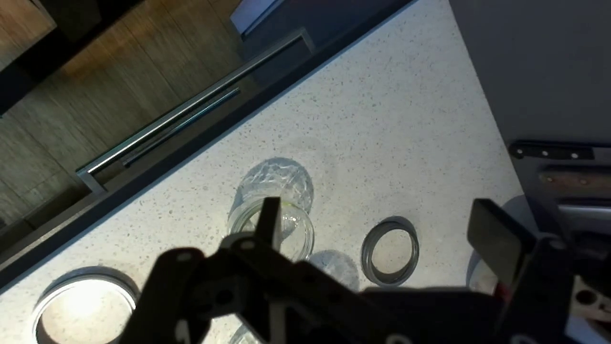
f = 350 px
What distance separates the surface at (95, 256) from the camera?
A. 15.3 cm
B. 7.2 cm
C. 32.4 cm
C

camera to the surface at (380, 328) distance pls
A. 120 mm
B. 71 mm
B

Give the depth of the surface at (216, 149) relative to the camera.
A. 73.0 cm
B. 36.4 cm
B

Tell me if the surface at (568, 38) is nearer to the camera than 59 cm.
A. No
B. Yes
B

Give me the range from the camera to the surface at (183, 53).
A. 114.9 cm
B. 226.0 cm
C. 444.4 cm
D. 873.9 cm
A

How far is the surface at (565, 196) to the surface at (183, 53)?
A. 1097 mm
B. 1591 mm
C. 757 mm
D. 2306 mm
A

